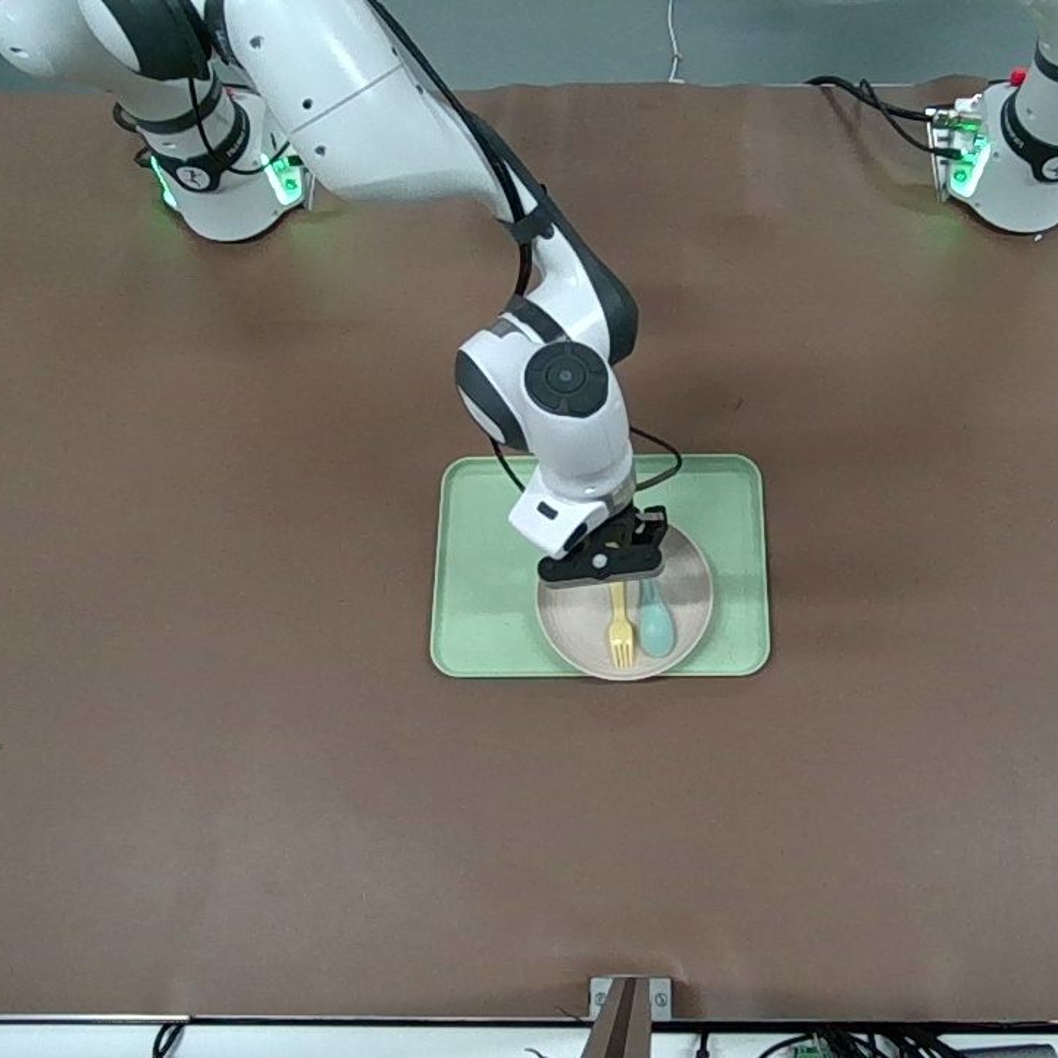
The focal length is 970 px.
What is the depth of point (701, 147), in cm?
133.7
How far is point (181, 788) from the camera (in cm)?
105.0
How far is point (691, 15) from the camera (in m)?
2.524
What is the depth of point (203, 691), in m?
1.088
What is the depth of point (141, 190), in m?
1.325
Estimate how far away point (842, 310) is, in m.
1.249
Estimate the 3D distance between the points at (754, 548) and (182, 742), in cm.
67.6
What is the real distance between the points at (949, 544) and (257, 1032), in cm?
90.7
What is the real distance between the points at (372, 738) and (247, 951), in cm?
24.1
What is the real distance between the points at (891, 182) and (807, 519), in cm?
51.5
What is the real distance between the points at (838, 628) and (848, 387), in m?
0.312
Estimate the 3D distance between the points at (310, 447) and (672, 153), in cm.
63.2
